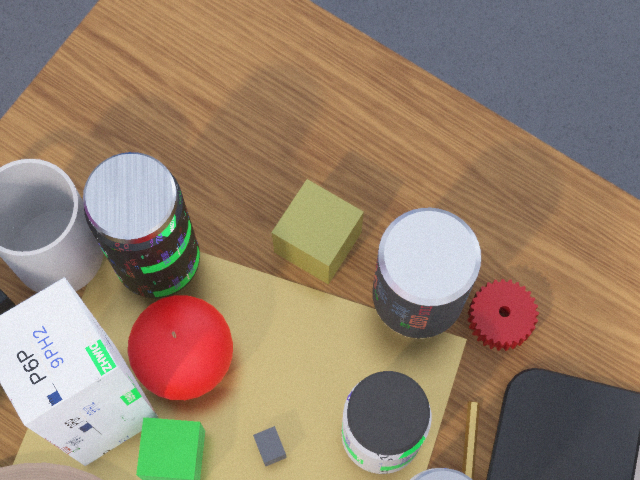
What is the depth value of the can @ (x=425, y=272)? Roughly is fine. -> 85 cm
How far are the gear @ (x=508, y=305) and the can @ (x=425, y=272) from each other? Roughly is fine. -> 12 cm
is the box @ (x=68, y=375) further away than 130 cm from cam
Answer yes or no. -> no
What is the Euclidean distance between the block @ (x=317, y=231) and the box @ (x=68, y=375)? Roughly is fine. -> 26 cm
Please tell me the depth of the spot at (x=503, y=297) as seen from the camera. Roughly is fine. -> 94 cm
distance from camera to the spot at (x=408, y=218)? Roughly is fine. -> 86 cm
Assess if the spot at (x=392, y=458) is at a larger distance from the camera than the spot at (x=211, y=8). Answer yes or no. -> no
How far does the camera sit from the gear @ (x=508, y=305)? Roughly is fine. -> 94 cm
